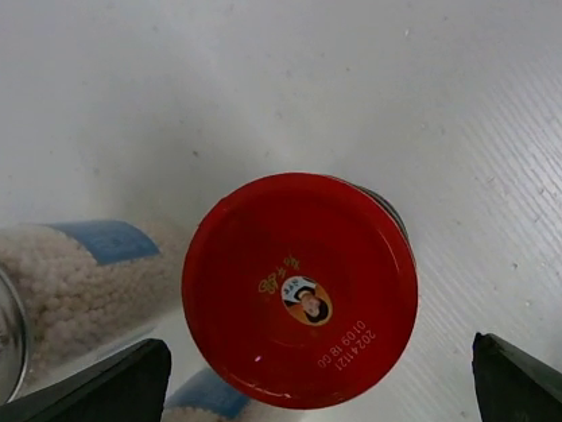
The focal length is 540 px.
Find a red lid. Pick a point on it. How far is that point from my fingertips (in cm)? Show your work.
Where the fingertips would meet: at (319, 347), depth ≈ 14.9 cm
Red lid: at (301, 294), depth ≈ 14.3 cm
Forward = object depth − fingertip depth = 14.3 − 14.9 = -0.6 cm
Right of the fingertips ≈ -0.5 cm
Down from the fingertips ≈ -1.5 cm
Total distance = √(forward² + right² + down²) = √((-0.6)² + (-0.5)² + (-1.5)²) = 1.7 cm
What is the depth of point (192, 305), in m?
0.15
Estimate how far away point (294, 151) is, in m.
0.27
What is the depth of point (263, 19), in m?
0.26
